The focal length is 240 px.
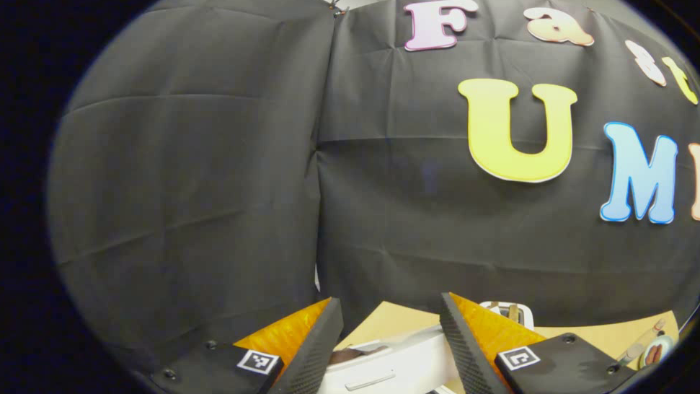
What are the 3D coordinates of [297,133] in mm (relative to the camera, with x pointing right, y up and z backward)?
(-176, 233, -711)

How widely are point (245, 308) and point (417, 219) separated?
2.042ft

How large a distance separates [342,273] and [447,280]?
435 millimetres

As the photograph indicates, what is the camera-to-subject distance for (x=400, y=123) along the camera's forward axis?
63.7cm

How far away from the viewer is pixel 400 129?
0.64 m

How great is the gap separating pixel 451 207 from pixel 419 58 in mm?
519

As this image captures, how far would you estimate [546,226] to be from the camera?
0.40m

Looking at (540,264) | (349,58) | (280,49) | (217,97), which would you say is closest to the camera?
(540,264)

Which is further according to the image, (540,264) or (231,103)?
(231,103)

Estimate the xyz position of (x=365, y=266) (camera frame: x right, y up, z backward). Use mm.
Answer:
(52, -284, -794)

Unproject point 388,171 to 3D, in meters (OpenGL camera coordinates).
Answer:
(0.114, 0.088, -0.683)

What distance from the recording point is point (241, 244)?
60.3 centimetres

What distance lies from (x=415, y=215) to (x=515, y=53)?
0.62 m

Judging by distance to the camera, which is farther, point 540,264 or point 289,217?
point 289,217

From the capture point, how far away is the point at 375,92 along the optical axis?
68.0cm

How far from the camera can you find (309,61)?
691 mm

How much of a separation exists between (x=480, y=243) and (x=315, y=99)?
2.412ft

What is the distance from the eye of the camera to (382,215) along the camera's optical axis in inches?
28.14

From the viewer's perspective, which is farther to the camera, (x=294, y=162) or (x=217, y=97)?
(x=294, y=162)

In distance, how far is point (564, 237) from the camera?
14.35 inches

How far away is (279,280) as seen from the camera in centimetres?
68.8

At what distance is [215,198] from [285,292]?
1.365ft

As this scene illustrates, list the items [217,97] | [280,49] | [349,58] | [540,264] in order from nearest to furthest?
[540,264], [217,97], [280,49], [349,58]
